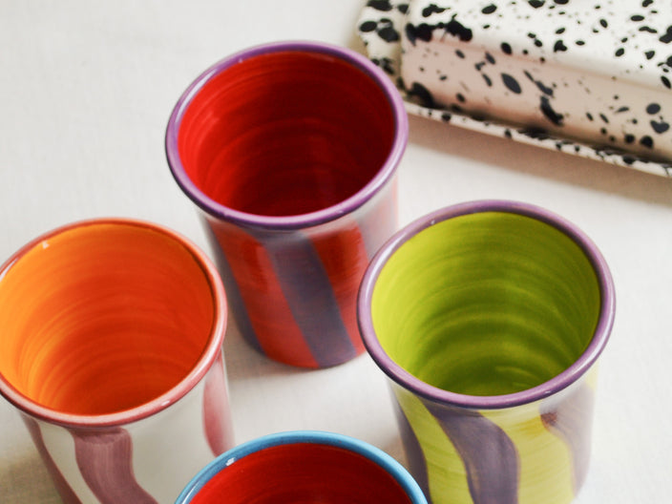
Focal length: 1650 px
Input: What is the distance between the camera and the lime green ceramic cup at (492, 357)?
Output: ~61.4 cm
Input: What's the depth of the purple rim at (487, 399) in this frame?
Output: ~51.6 cm
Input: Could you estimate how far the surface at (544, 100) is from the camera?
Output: ~66.3 cm
